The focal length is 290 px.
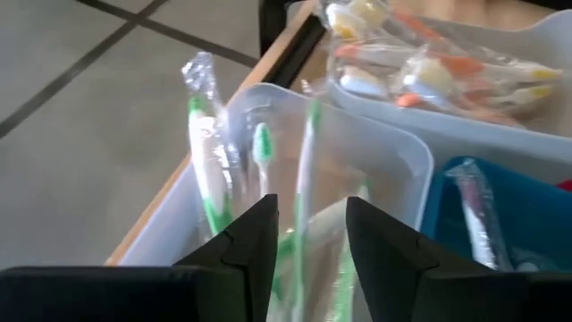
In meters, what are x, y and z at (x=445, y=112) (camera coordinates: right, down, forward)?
(0.094, -0.030, 0.171)

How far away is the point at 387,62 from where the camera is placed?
0.189 meters

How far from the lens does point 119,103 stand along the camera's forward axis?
1370 mm

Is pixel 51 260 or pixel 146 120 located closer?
pixel 51 260

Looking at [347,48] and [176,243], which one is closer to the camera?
[176,243]

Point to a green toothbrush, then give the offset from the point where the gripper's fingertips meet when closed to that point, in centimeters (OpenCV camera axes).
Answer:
(307, 161), offset (0.2, -2.0, 6.4)

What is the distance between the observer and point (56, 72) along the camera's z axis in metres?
1.459

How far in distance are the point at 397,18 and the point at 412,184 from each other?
0.487 ft

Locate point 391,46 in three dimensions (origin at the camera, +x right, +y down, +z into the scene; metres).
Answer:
(0.068, -0.077, 0.190)

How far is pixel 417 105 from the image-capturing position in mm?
169

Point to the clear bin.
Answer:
(392, 147)

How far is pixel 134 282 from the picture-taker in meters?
0.035

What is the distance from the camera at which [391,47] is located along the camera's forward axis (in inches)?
7.50

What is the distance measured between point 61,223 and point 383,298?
4.371ft

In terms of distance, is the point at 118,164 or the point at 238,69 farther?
the point at 238,69

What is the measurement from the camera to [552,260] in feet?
0.643

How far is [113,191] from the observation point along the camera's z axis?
1.140 m

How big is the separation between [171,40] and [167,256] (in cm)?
173.7

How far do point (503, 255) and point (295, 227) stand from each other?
10.9 centimetres
